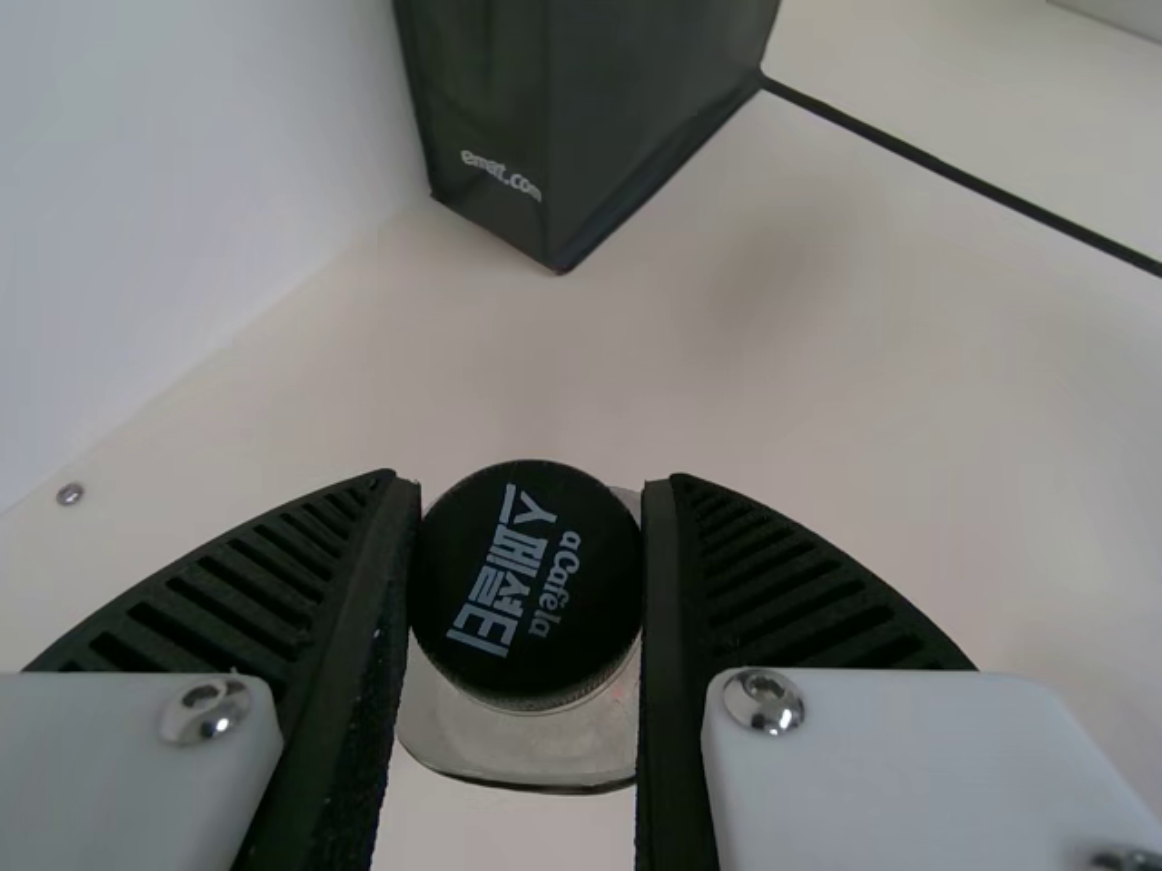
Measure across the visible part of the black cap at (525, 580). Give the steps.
Real span ~ 3.9 cm
Opposite edges: (525, 461), (525, 708)
Span in the image = 708 - 461 = 247 px
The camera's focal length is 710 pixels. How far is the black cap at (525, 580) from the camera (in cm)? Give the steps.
Distance = focal length * real span / span in the image = 710 * 3.9 / 247 = 11.2 cm
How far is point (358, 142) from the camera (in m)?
0.461
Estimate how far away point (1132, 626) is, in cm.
39.1
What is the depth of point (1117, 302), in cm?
50.3
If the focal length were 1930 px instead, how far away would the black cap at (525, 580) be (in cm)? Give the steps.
Distance = focal length * real span / span in the image = 1930 * 3.9 / 247 = 30.5 cm
